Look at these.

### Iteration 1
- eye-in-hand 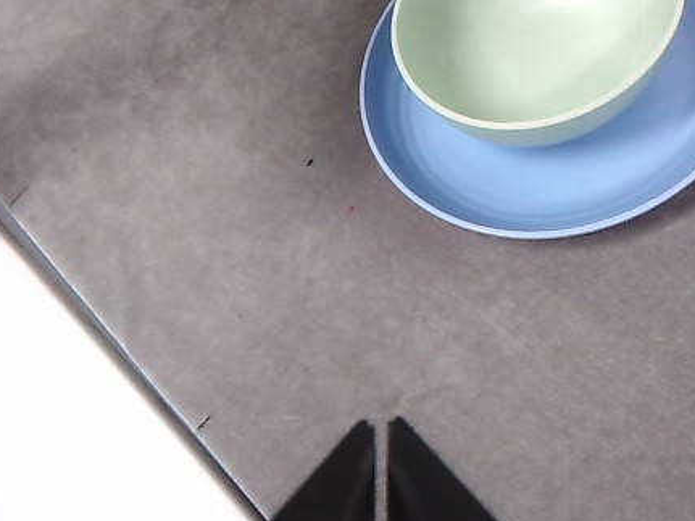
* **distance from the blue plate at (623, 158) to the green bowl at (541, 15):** 10 centimetres

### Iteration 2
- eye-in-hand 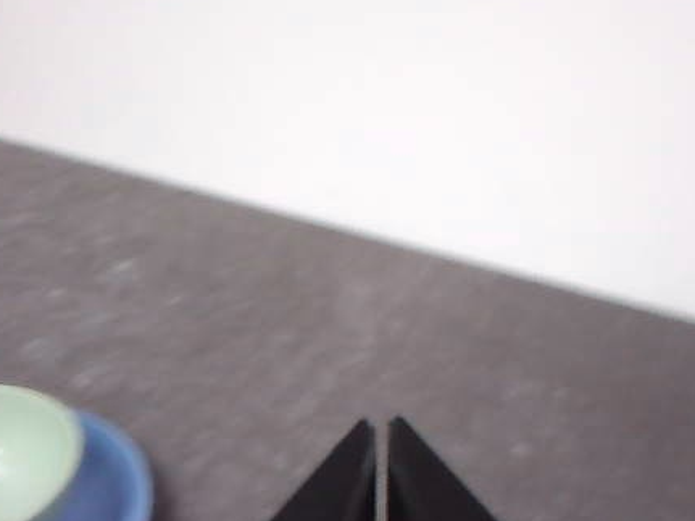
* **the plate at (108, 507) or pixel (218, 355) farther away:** pixel (218, 355)
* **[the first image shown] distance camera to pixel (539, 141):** 34 centimetres
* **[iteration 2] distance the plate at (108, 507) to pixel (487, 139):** 50 centimetres
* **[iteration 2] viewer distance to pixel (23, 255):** 72 centimetres
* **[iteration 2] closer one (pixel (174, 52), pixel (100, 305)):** pixel (100, 305)
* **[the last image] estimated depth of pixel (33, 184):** 87 centimetres
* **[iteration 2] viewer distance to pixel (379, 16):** 74 centimetres
